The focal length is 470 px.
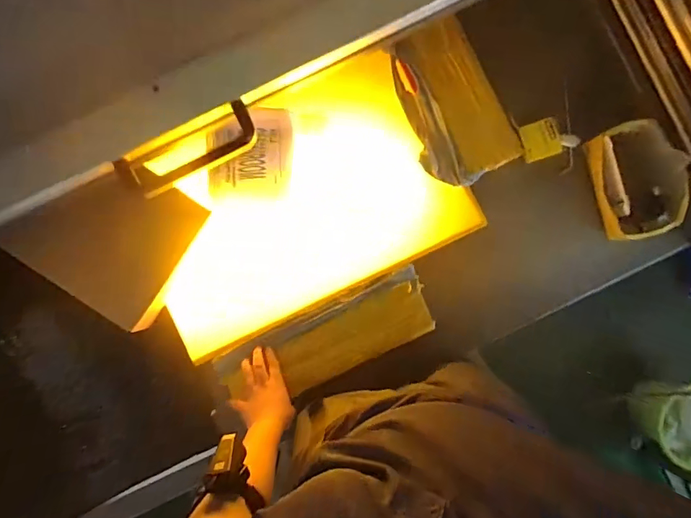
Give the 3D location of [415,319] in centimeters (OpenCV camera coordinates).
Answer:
(13.0, 11.3, 87.0)

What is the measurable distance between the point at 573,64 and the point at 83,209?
89.3 cm

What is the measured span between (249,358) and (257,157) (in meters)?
0.365

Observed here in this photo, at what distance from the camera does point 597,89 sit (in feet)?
2.866

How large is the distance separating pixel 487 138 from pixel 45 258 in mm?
787

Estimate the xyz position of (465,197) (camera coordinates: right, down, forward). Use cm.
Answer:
(23.0, -11.8, 89.8)

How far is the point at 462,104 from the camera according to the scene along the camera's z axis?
897 millimetres

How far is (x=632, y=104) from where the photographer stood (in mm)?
843

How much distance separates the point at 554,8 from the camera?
0.850 metres

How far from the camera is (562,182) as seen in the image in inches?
36.64

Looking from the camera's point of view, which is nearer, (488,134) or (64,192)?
(64,192)

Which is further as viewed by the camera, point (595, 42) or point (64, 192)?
point (595, 42)

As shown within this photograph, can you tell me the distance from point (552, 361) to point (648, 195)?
379mm

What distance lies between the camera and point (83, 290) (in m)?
0.780

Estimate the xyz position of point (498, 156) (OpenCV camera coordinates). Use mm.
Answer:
(293, -195, 896)

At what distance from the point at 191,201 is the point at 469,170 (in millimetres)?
519

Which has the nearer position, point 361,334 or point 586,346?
point 361,334

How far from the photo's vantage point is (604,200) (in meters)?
0.848

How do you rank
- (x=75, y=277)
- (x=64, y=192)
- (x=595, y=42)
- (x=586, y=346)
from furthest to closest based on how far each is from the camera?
(x=586, y=346) > (x=595, y=42) > (x=75, y=277) > (x=64, y=192)

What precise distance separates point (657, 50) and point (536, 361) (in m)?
0.622

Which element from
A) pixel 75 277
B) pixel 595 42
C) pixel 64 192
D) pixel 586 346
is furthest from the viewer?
pixel 586 346

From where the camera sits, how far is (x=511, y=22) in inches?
34.89

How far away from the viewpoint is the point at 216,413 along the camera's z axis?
87.3 centimetres
